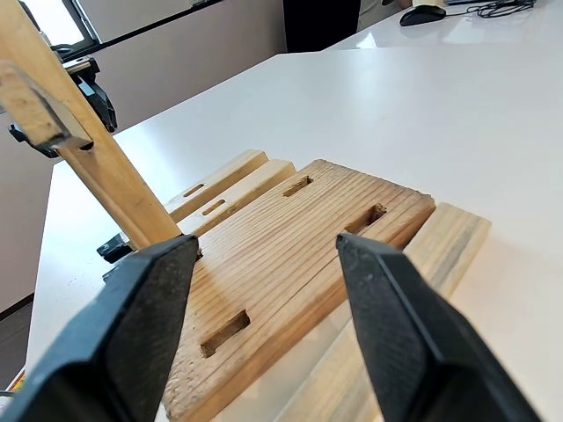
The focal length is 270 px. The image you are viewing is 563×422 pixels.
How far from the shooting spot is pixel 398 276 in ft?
0.21

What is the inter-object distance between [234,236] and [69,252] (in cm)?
26.7

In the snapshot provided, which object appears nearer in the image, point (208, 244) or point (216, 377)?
point (216, 377)

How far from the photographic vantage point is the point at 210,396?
13.9cm

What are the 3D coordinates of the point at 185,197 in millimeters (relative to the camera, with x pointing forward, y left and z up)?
(319, 110, 34)

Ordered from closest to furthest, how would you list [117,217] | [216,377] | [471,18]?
[216,377]
[117,217]
[471,18]

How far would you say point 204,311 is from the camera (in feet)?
0.59

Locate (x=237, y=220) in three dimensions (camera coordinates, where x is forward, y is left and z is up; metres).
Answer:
(0.248, 0.037, 0.005)

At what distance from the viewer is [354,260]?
3.28 inches

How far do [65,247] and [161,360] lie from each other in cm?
38.9

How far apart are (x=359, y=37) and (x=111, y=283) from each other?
0.95 m

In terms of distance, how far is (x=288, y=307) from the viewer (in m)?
0.16

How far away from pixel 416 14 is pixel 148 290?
94.0 centimetres

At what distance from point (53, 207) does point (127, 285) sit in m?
0.56

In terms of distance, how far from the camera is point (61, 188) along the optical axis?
54.9cm

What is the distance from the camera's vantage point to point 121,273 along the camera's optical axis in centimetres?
6.8

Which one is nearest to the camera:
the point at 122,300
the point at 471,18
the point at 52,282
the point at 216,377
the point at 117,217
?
the point at 122,300

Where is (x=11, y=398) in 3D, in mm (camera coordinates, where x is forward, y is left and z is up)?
(43, 45, -29)

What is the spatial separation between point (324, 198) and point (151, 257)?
179 mm

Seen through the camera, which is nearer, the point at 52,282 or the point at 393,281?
the point at 393,281

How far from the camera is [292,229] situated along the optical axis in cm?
21.3

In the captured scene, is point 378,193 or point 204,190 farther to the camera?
point 204,190

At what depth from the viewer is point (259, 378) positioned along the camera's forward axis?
0.15 meters
